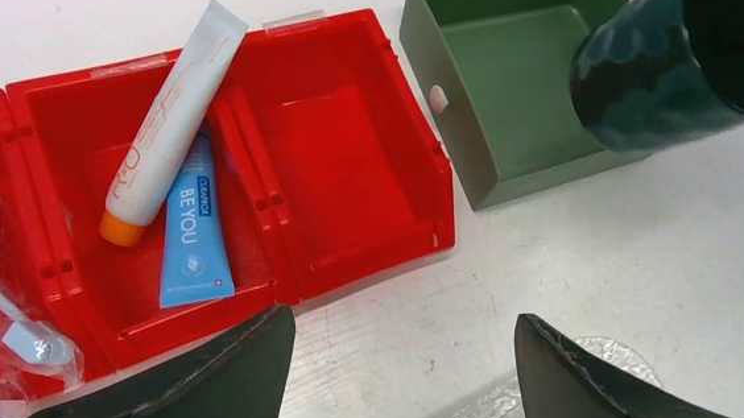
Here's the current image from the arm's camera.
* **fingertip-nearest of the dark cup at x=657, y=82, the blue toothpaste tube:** the dark cup
